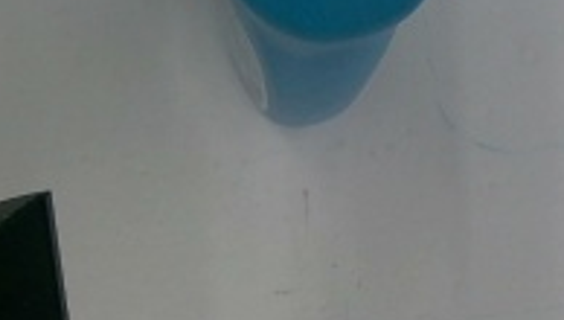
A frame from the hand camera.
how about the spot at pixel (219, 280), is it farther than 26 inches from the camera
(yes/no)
no
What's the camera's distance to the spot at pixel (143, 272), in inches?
about 10.9 inches
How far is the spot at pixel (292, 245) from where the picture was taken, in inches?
about 11.0 inches
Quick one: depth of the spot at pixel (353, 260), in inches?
about 11.0 inches
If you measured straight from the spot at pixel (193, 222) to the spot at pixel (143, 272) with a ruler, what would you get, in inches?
about 1.2 inches
